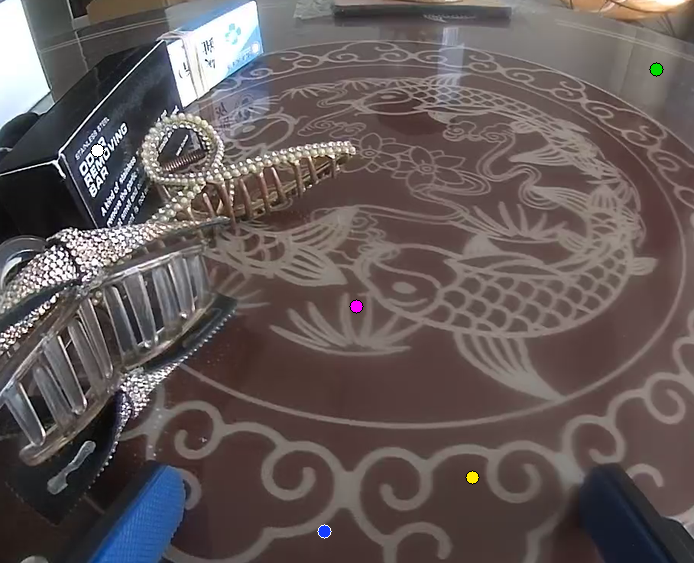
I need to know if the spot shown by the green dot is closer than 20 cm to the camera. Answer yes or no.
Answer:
No
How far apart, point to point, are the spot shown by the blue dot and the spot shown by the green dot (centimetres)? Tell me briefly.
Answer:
Somewhere around 41.5 cm.
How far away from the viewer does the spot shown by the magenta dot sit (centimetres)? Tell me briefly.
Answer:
Depth: 14.9 cm.
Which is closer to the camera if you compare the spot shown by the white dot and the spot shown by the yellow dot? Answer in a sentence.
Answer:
That would be the spot shown by the yellow dot.
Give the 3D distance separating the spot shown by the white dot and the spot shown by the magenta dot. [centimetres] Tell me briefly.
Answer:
Best guess: 10.2 cm.
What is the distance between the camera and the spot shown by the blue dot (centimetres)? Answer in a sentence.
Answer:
It's about 10.3 cm away.
